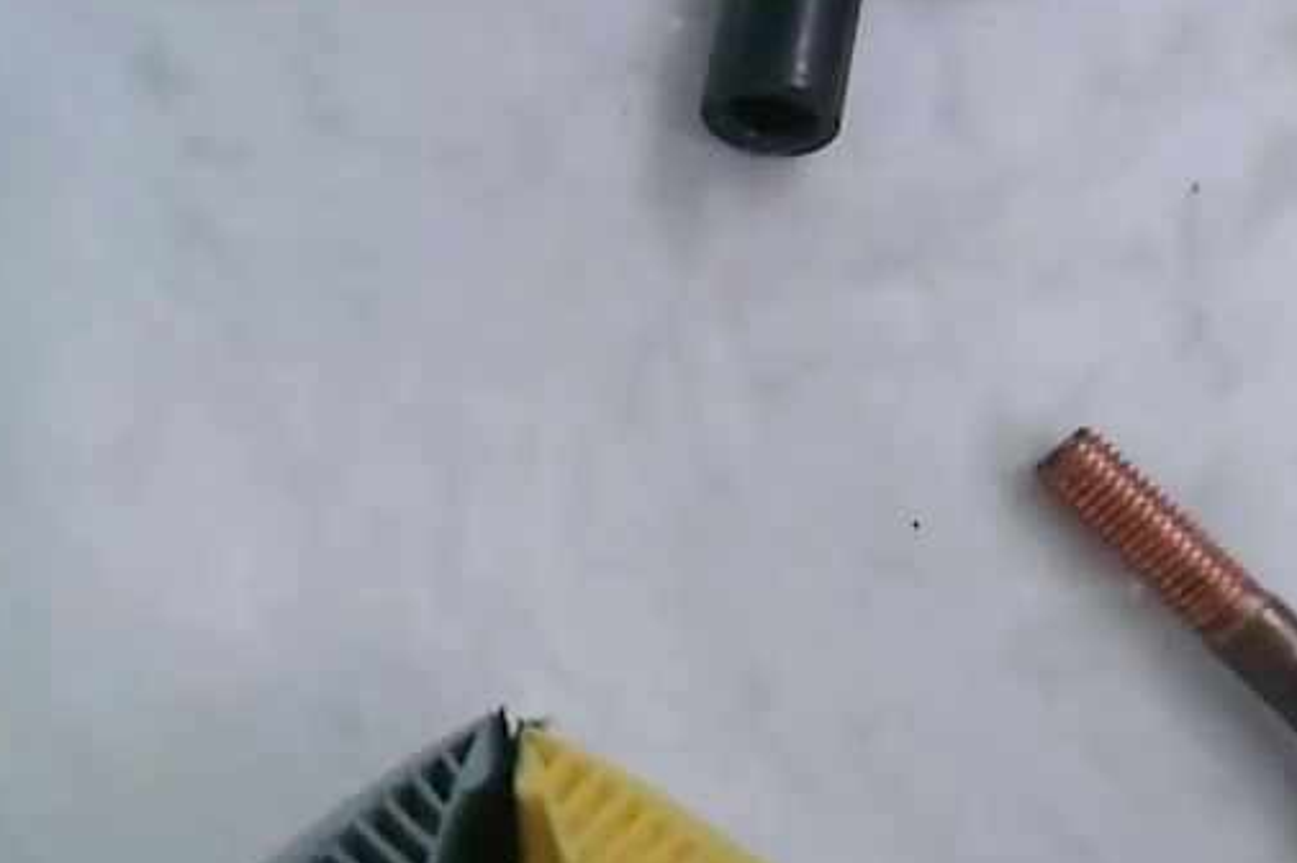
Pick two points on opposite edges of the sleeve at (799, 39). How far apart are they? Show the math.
True size ≈ 1.7 cm
Edge pixels: (716, 25), (850, 49)
Size in the image = √((850 - 716)² + (49 - 25)²) = 136 px
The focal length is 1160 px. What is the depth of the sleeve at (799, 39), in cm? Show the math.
Depth = focal length × true size / size in the image = 1160 × 1.7 / 136 = 14.5 cm
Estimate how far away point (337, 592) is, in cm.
15.0
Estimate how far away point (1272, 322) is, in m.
0.150
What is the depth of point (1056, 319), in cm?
15.1
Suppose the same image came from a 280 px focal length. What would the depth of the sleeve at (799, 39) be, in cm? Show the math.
Depth = focal length × true size / size in the image = 280 × 1.7 / 136 = 3.5 cm
